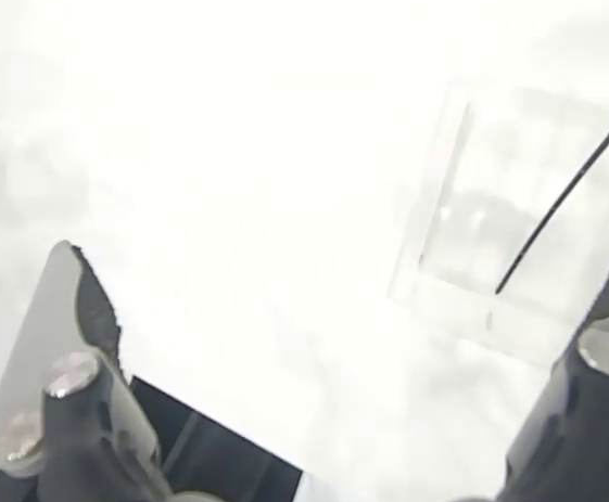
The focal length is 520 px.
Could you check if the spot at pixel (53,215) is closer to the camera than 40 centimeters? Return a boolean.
True
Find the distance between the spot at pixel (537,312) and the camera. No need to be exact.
Looks like 21 centimeters.
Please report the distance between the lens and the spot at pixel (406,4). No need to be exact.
Somewhere near 21 centimeters.
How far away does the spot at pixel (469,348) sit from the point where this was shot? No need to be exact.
Somewhere near 23 centimeters.
